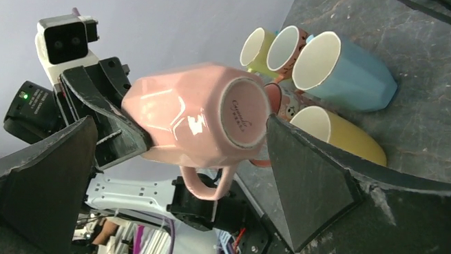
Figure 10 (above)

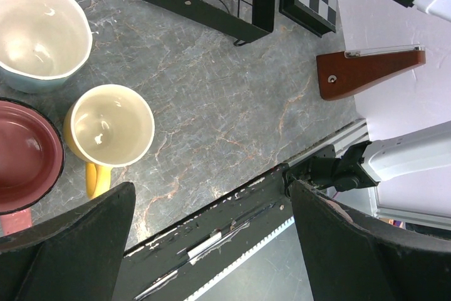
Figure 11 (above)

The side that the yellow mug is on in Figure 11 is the left.
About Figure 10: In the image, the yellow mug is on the right.
